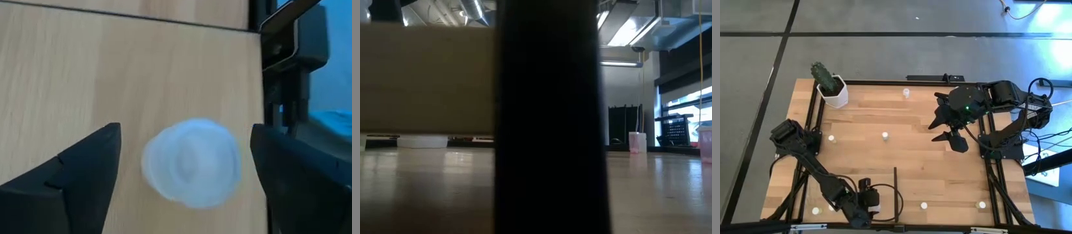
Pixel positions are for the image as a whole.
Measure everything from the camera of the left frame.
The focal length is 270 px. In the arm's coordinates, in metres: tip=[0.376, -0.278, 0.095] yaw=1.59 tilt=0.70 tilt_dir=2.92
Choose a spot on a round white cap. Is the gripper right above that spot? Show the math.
Round white cap: pixel (193, 162)
Spot straight below the gripper: (186, 140)
Error right in the picture ≈ -0.001 m
Error up in the picture ≈ -0.009 m
Picture right, in the arm's axes = (cos(yaw), sin(yaw)) = (cos(1.59), sin(1.59)) = (-0.019, 1.000)
Picture up, in the arm's axes = (-sin(yaw), cos(yaw)) = (-1.000, -0.019)
Move = error right · picture right + error up · picture up = -0.001 · (-0.019, 1.000) + (-0.009) · (-1.000, -0.019) = (0.009, -0.001) m
Target = tip + move = (0.376, -0.278) + (0.009, -0.001) = (0.385, -0.279) m
Length of the move = √(0.009² + (-0.001)²) = 0.009 m
Lined up (within 0.02 m)? 0.009 < 0.02, so yes
